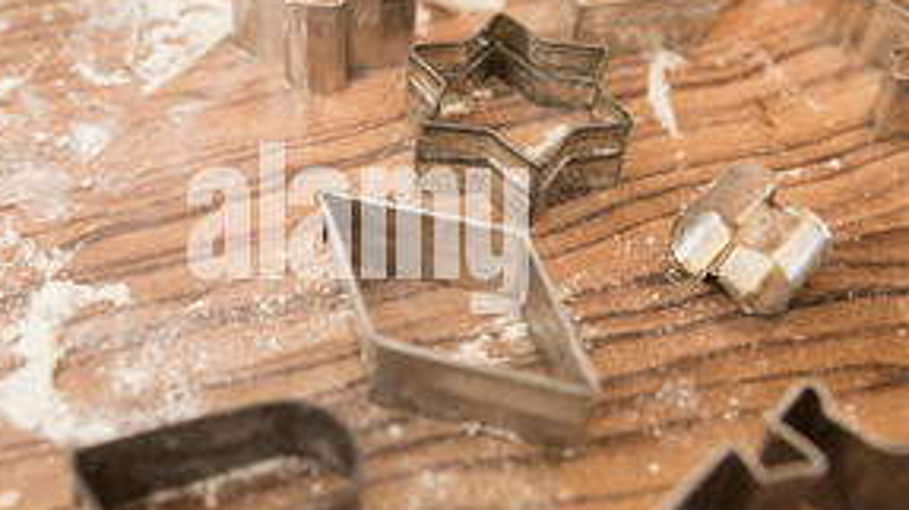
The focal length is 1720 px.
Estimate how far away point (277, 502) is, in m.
0.301
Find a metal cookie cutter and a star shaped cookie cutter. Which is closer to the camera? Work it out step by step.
Metal cookie cutter: pixel (210, 460), depth ≈ 30.2 cm
Star shaped cookie cutter: pixel (533, 87), depth ≈ 37.3 cm
Comparison: 30.2 < 37.3
Closer to the camera: metal cookie cutter
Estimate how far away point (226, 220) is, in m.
0.350
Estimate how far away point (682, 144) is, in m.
0.369
